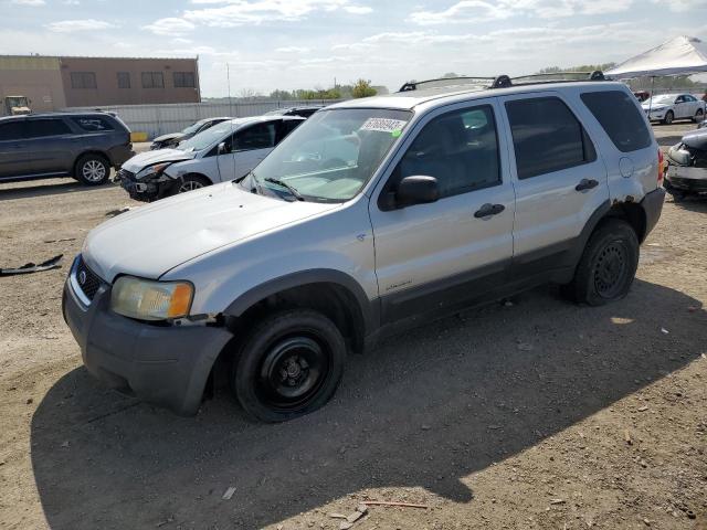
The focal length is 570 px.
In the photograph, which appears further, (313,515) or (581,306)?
(581,306)

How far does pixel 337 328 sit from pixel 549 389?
4.69 ft

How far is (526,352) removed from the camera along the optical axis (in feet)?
13.7

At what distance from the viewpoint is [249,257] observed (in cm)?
303

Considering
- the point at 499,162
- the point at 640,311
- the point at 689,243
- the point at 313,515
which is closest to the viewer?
the point at 313,515

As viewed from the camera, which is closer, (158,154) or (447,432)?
(447,432)

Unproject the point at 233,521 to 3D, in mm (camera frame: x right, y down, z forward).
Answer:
(-556, 1192, 2637)

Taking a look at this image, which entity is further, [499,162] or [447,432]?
[499,162]

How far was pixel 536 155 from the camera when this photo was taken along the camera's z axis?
4.21m

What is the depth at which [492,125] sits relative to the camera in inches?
158

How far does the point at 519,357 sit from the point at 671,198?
24.0ft

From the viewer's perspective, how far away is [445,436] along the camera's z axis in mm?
3209

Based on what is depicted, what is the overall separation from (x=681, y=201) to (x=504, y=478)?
27.1ft

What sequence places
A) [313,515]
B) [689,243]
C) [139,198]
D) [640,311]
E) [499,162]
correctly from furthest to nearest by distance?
1. [139,198]
2. [689,243]
3. [640,311]
4. [499,162]
5. [313,515]

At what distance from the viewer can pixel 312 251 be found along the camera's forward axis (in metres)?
3.20

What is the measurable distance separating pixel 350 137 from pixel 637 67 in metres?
24.8

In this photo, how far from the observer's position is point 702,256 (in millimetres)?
6324

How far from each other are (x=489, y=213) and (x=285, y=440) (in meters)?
2.01

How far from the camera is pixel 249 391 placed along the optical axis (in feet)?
10.6

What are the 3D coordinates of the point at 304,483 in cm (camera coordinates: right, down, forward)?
(-25, 111, 288)

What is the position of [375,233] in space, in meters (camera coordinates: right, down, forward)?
(0.13, -0.19, 3.42)

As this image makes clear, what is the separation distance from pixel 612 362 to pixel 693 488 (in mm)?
1319

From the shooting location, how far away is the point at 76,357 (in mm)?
4285
